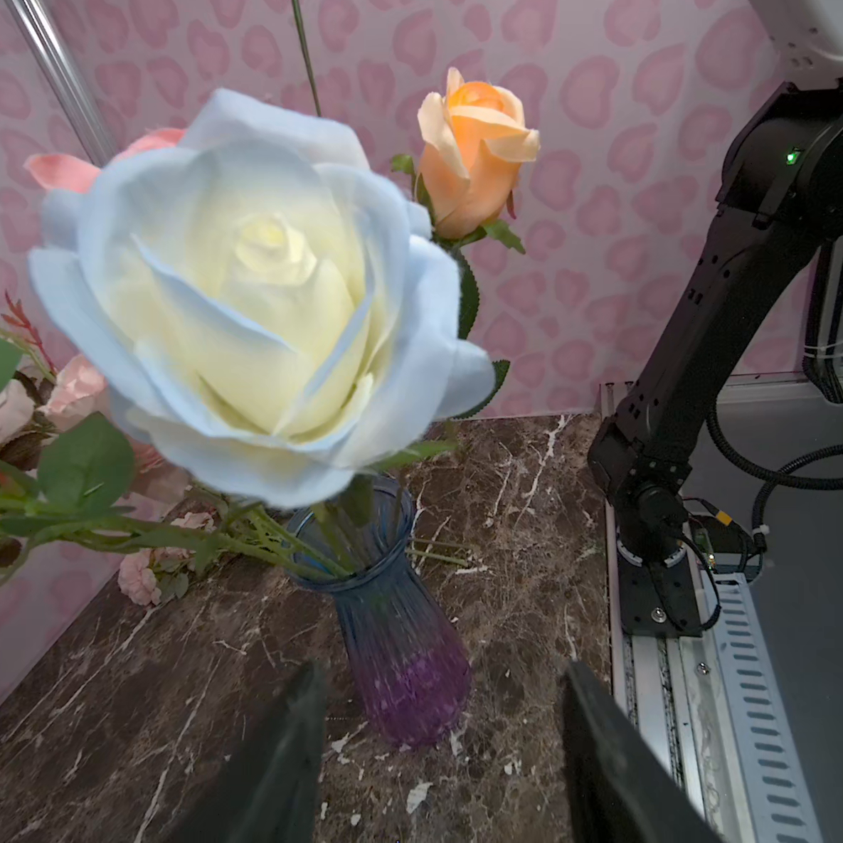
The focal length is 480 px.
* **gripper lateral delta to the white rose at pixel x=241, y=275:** left by 3 cm
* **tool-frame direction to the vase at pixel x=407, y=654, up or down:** down
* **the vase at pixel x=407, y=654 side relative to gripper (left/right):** left
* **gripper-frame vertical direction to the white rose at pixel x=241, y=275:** up
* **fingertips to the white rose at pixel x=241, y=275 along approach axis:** 2 cm
